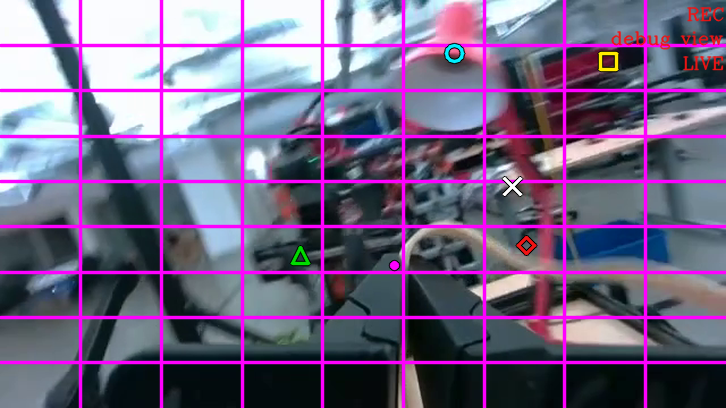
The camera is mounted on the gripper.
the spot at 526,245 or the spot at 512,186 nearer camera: The spot at 512,186.
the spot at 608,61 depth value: 4.0 m.
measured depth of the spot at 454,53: 0.4 m.
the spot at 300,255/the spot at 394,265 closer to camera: The spot at 394,265.
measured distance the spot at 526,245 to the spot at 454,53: 2.8 m.
